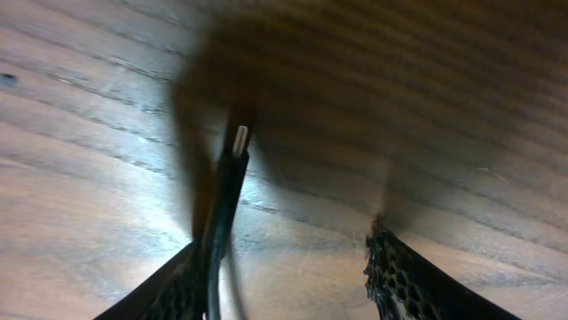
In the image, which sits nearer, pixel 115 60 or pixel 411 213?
pixel 115 60

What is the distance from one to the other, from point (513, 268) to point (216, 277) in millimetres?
111

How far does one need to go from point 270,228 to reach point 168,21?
64mm

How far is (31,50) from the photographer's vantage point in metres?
0.064

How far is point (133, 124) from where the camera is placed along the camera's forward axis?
0.074m

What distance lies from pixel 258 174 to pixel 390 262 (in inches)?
1.95

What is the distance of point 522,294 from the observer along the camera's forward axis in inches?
4.59

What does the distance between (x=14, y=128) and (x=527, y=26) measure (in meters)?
0.128

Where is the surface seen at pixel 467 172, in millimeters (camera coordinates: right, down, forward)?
(56, 4, 86)

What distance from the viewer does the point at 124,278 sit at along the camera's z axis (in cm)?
10.2

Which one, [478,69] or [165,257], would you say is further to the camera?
[165,257]

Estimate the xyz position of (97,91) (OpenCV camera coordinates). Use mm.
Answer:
(-45, -16, 69)

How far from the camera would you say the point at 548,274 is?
4.35 inches

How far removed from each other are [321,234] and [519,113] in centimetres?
6.6

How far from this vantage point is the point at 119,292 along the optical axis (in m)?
0.106

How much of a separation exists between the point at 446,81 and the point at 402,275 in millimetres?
53

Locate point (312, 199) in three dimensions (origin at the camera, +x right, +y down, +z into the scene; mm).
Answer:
(10, 12, 88)

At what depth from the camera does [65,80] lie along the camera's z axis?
6.8cm

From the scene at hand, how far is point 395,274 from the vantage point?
0.280 ft

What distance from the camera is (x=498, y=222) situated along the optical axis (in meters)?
0.096
